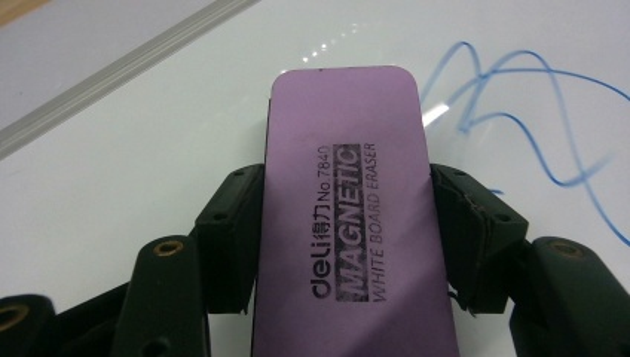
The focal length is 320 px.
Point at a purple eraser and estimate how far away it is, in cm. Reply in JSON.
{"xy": [352, 287], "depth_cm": 7.5}
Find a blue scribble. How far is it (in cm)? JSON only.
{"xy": [471, 121], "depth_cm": 13.0}
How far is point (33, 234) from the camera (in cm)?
13.7
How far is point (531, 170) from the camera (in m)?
0.119
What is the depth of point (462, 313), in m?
0.102
